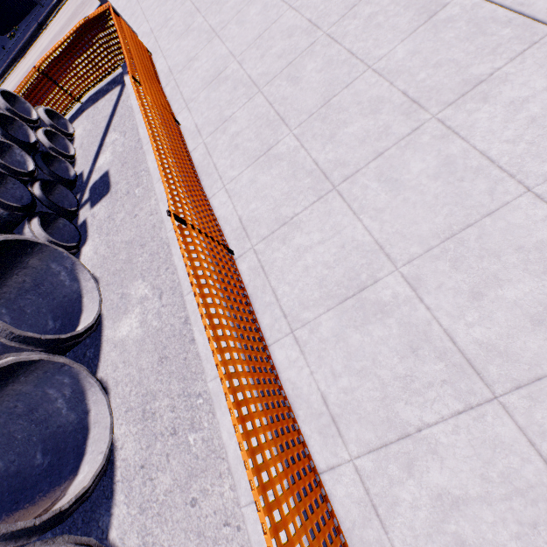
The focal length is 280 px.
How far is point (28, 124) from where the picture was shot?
6922 millimetres

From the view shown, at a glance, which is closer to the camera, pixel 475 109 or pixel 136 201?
pixel 475 109

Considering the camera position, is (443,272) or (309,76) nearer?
(443,272)

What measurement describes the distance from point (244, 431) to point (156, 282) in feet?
10.7

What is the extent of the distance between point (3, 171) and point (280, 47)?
5856mm

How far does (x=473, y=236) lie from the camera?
253 cm

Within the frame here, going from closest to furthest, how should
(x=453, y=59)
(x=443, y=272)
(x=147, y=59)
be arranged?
(x=443, y=272), (x=453, y=59), (x=147, y=59)

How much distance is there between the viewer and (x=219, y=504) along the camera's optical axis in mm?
3008

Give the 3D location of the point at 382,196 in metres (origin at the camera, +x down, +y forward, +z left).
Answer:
(-0.84, 3.04, -1.18)

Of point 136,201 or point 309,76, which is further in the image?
point 136,201

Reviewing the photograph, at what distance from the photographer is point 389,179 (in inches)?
121

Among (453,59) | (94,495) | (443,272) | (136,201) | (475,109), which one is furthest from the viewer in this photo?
(136,201)

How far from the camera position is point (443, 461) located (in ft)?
7.11

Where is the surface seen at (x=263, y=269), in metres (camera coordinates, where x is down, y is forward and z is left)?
(-0.04, 3.47, 0.12)

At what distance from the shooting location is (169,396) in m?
3.74

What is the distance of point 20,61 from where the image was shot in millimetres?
16029

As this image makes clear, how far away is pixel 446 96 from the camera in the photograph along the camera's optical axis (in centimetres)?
304

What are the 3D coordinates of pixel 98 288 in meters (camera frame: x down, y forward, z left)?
(0.28, 5.18, 3.25)

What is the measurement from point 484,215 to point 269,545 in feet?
9.70

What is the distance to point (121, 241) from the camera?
17.7ft

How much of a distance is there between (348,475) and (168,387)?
8.19 feet

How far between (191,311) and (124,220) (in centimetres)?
297

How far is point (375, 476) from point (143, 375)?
324cm
